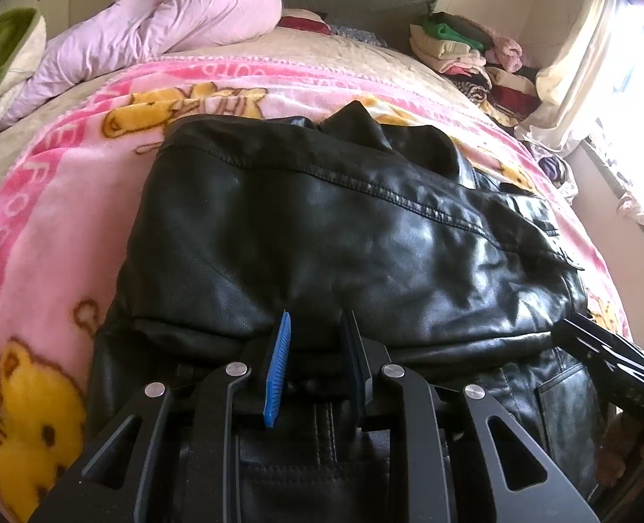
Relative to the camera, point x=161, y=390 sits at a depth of 63 mm.
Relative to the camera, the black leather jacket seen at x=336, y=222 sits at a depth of 145 mm.
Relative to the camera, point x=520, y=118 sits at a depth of 1208 mm.
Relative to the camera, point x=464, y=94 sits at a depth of 1134 mm.
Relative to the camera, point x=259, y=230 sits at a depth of 128 mm.
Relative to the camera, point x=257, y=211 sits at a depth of 133 mm.
